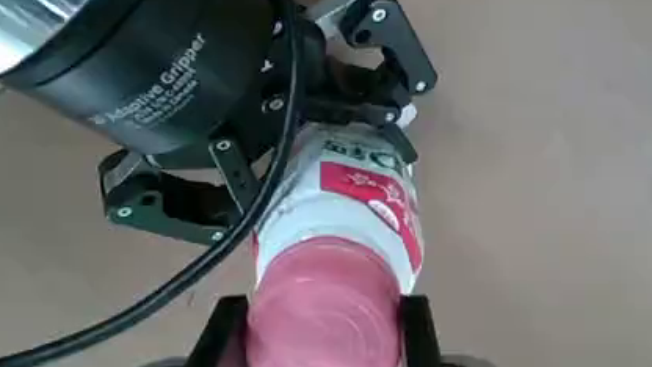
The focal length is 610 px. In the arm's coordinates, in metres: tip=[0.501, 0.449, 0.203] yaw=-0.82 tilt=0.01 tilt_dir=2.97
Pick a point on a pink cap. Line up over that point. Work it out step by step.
Pink cap: pixel (322, 336)
Spot straight below the gripper: (327, 320)
Offset right in the picture ≈ -0.001 m
Offset up in the picture ≈ 0.002 m
Picture right, in the arm's axes = (cos(yaw), sin(yaw)) = (cos(-0.82), sin(-0.82)) = (0.682, -0.731)
Picture up, in the arm's axes = (-sin(yaw), cos(yaw)) = (0.731, 0.682)
Move = offset right * picture right + offset up * picture up = -0.001 * (0.682, -0.731) + 0.002 * (0.731, 0.682) = (0.001, 0.002) m
Target = tip + move = (0.501, 0.449) + (0.001, 0.002) = (0.502, 0.451) m
Distance to move = sqrt(0.001^2 + 0.002^2) = 0.002 m
Lined up already (within 0.02 m)? 0.002 < 0.02, so yes
